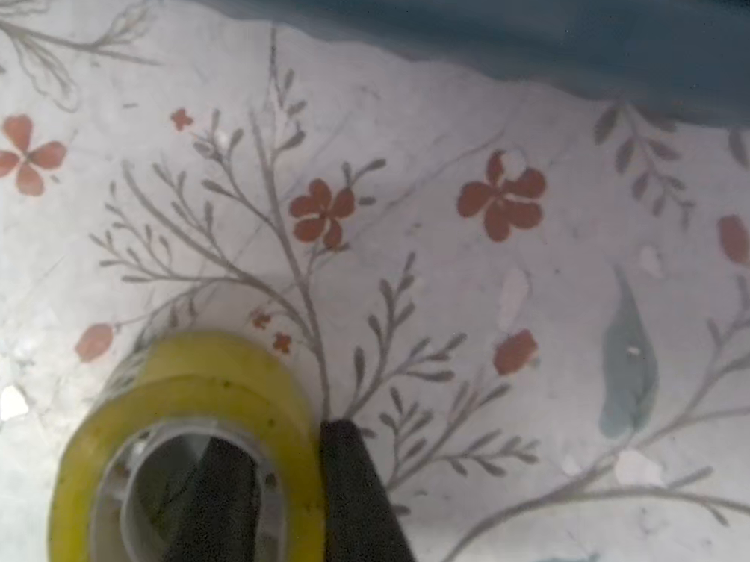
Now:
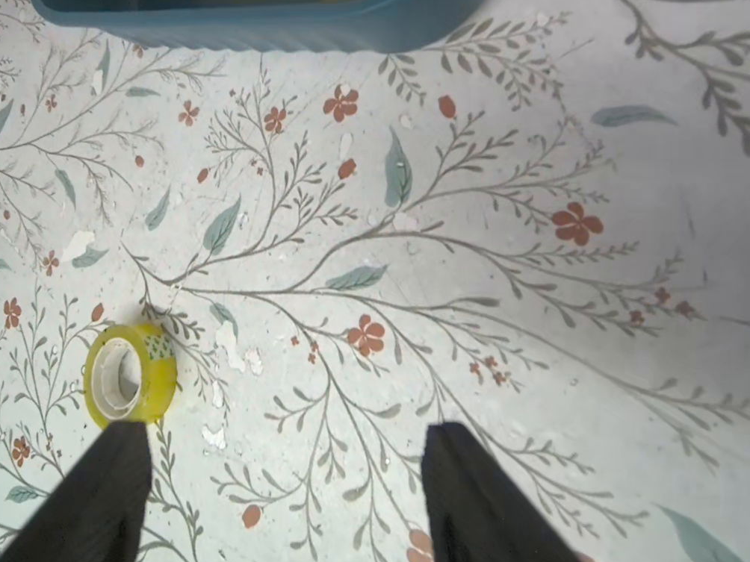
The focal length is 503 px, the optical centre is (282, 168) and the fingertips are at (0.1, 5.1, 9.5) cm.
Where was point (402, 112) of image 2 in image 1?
[643, 239]
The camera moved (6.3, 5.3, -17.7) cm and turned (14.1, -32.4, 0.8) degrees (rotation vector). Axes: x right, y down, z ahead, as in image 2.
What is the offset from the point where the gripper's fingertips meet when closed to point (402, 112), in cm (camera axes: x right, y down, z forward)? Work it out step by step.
Match in image 1: (643, 239)
Lens distortion: small
Corrected for the turn = (643, 239) rotated by (-14.1, 32.4, -0.8) degrees = (1692, 550)
Disparity in x = 1692 − 402 = 1290 px
Pixels from centre = 1692 − 282 = 1410 px
Depth = (focal length × move right − pixels from centre × move ahead) ÷ disparity = (503 × 6.3 − 1410 × (-17.7)) ÷ 1290 = (3168.9 − (-24957)) ÷ 1290 = 28125.9 ÷ 1290 = 21.8 cm
Right of the camera = (x − centre x) × depth ÷ focal length = (402 − 282) × 21.8 ÷ 503 = 5.2 cm
Down from the camera = (y − centre y) × depth ÷ focal length = (112 − 168) × 21.8 ÷ 503 = -2.4 cm
From the fingertips = (right, down, depth) − fingertips = (5.2, -2.4, 21.8) − (0.1, 5.1, 9.5) = (5.1, -7.5, 12.3) cm
Would the fingertips close on that exact spot? no
